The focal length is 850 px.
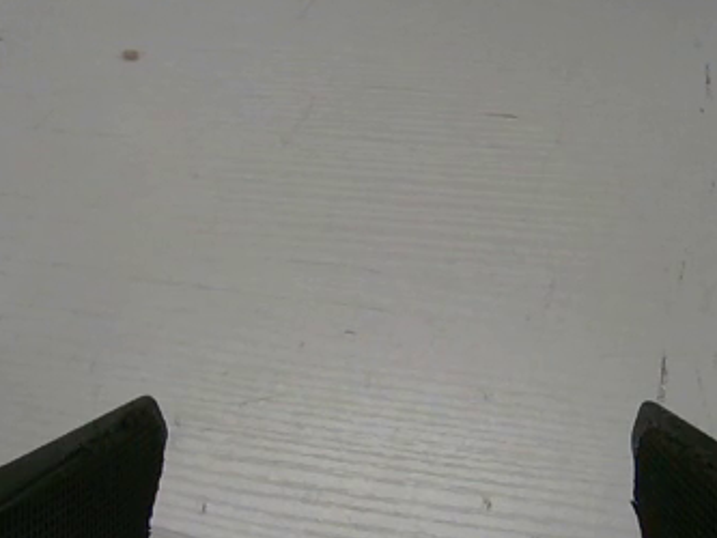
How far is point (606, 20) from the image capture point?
320 mm

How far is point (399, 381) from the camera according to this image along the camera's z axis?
254 mm

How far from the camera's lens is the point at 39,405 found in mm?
264

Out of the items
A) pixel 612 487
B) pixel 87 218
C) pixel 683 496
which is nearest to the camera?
pixel 683 496

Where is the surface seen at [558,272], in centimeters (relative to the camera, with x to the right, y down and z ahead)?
(6.4, 0.1, 26.8)

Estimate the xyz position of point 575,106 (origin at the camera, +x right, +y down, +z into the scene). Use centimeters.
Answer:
(7.8, -5.8, 30.1)

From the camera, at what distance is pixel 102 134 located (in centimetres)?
31.6

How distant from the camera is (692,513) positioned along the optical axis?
10.8 cm

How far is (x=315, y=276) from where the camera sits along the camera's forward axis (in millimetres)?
277

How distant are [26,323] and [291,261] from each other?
0.285 ft

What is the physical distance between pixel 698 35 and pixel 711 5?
0.67 inches

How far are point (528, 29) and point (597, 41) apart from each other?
2.6 cm

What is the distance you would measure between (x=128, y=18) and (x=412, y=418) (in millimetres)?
202

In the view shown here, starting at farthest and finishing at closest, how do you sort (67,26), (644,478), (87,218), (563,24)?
(67,26) → (563,24) → (87,218) → (644,478)

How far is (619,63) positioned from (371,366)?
149 mm

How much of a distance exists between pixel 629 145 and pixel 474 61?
2.61 inches

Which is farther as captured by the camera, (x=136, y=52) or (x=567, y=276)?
(x=136, y=52)

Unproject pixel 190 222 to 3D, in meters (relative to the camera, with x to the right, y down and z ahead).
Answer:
(-0.056, -0.015, 0.292)

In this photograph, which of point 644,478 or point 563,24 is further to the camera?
point 563,24

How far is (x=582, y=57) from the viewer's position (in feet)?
1.02

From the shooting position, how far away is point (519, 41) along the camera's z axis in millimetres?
319

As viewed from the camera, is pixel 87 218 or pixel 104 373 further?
pixel 87 218

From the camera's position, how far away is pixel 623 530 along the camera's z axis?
0.736 ft
